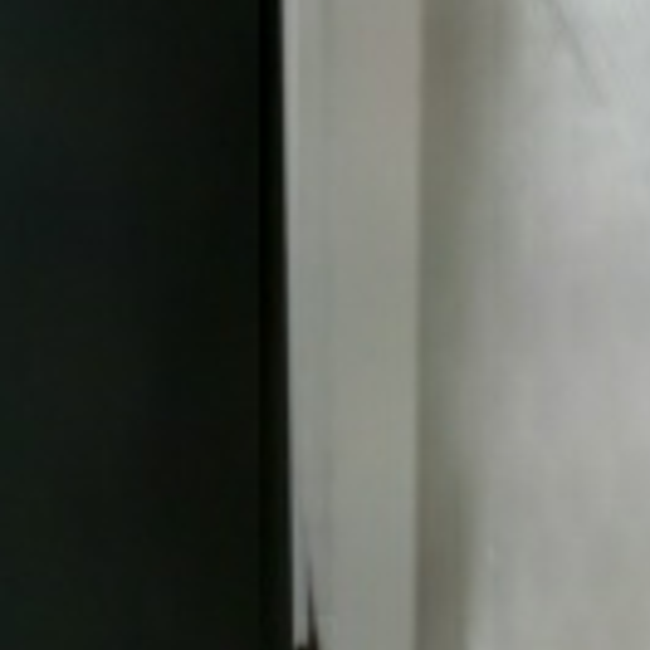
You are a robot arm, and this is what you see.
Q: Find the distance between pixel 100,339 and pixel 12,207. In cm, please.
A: about 1.9 centimeters
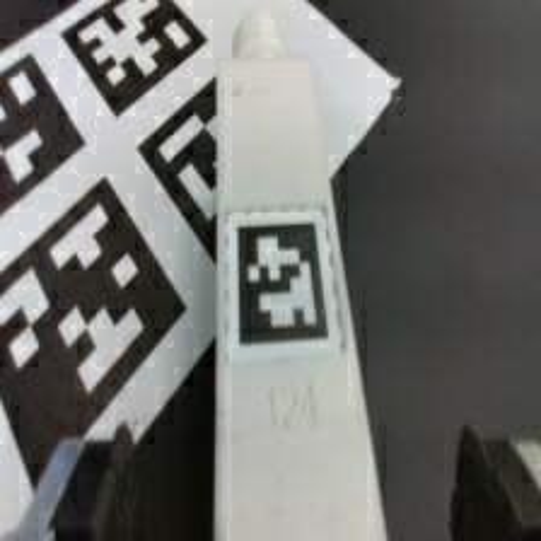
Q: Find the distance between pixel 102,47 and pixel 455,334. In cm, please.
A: about 15.7 centimeters
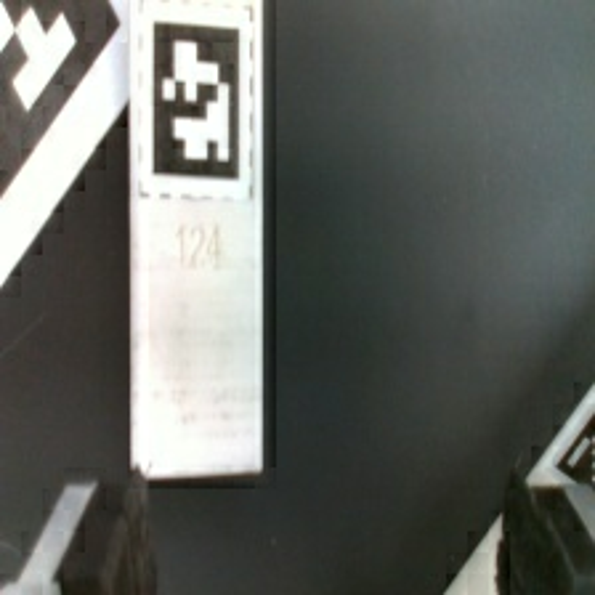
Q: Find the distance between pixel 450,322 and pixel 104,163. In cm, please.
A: about 10.9 centimeters
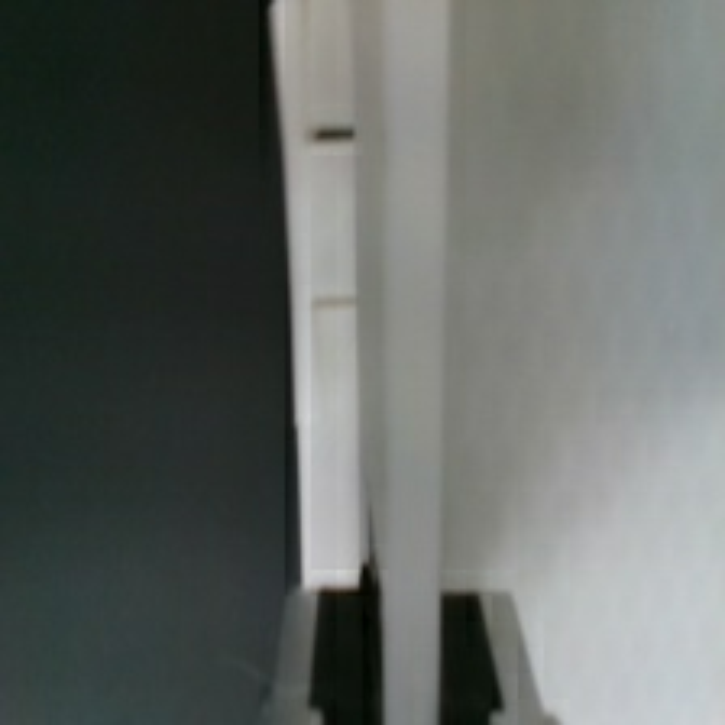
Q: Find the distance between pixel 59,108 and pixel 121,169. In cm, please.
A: about 1.7 centimeters
